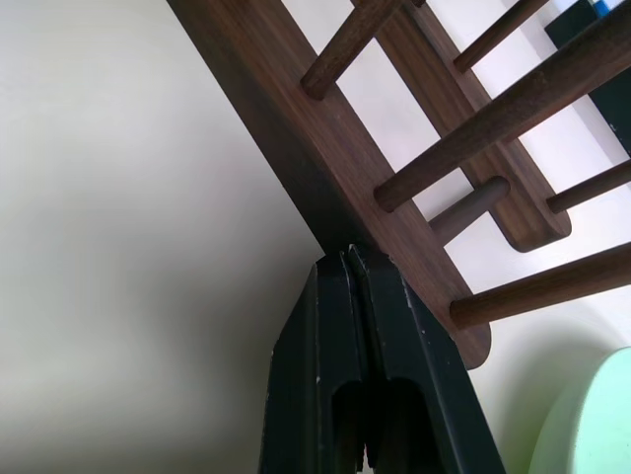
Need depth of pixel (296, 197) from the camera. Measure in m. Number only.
0.112
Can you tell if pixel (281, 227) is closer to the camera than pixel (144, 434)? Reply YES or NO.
NO
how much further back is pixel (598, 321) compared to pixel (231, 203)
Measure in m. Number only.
0.089
